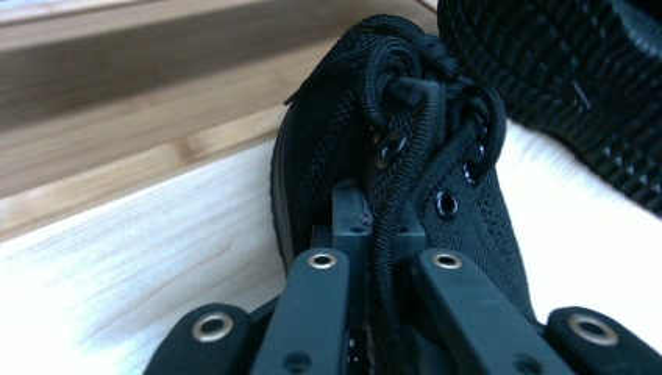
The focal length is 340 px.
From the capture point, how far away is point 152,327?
0.542 ft

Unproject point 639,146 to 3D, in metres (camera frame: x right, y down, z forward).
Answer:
(0.205, -0.028, 0.224)

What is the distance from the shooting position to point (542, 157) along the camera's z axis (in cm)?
26.1

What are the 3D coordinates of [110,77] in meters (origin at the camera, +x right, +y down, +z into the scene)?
(-0.167, -0.084, 0.254)

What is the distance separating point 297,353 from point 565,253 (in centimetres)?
22.7

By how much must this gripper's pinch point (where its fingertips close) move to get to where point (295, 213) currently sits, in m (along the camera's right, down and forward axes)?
(-0.023, 0.002, 0.012)

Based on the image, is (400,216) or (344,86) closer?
(400,216)

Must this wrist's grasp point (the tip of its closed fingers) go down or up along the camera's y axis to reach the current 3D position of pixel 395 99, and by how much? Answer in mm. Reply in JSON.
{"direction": "up", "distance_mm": 35}

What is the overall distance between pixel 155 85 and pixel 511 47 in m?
0.27

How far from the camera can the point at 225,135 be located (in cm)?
23.5

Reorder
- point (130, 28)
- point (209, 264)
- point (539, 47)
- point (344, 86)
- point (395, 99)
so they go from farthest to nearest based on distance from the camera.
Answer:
point (130, 28) > point (539, 47) > point (209, 264) > point (344, 86) > point (395, 99)

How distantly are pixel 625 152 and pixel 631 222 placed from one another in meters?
0.05

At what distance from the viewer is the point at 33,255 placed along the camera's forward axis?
177 millimetres

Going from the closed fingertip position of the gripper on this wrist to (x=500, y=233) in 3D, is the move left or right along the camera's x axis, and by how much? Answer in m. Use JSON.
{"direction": "right", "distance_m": 0.048}

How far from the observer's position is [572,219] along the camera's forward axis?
0.23 metres

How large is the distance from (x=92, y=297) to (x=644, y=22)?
0.36m

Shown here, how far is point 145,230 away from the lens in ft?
0.63

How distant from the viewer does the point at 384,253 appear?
0.08m

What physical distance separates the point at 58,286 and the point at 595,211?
1.092 feet

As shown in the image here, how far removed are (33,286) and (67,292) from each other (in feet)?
0.06

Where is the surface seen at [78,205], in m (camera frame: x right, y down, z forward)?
(-0.141, 0.010, 0.188)

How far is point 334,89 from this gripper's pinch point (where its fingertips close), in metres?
0.05

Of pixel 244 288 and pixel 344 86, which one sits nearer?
pixel 344 86

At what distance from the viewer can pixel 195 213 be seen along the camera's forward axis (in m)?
0.20

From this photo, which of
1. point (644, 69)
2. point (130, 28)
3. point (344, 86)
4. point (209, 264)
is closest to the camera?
point (344, 86)

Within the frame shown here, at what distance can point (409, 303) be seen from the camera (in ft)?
0.26

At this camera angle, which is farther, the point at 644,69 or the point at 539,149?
the point at 539,149
